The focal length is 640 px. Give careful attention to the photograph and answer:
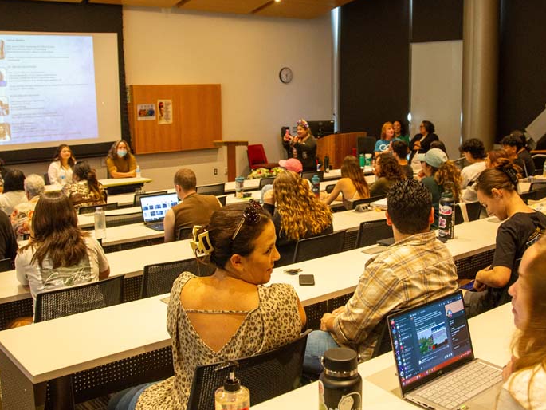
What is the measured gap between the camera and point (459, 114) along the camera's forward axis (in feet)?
37.8

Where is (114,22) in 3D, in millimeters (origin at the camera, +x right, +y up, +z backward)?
(-2577, 2972, -10510)

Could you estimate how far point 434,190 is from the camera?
5605 mm

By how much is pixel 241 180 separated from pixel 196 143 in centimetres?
503

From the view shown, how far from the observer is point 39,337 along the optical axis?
2.76 meters

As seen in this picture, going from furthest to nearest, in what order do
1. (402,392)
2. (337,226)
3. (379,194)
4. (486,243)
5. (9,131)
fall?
(9,131) → (379,194) → (337,226) → (486,243) → (402,392)

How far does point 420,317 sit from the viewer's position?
2.08m

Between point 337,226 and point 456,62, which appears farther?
point 456,62

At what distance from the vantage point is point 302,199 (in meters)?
4.34

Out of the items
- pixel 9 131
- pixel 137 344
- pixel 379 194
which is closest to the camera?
pixel 137 344

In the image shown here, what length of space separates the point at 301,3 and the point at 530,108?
4.58 meters

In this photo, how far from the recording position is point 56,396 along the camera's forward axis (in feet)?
9.40

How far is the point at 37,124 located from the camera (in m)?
10.0

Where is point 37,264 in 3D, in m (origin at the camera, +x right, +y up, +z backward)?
(-1.26, -0.32, -3.51)

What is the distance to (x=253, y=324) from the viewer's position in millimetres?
2115

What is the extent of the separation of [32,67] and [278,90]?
4881mm

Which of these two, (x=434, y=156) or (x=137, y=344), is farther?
(x=434, y=156)

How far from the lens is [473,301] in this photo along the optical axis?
314 cm

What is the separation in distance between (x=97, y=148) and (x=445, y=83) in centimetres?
629

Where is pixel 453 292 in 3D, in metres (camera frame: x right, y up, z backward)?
(0.72, -0.35, -2.54)

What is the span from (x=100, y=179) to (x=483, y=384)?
934 cm

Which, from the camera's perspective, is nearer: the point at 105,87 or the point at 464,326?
the point at 464,326

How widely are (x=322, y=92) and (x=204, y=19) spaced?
322 cm
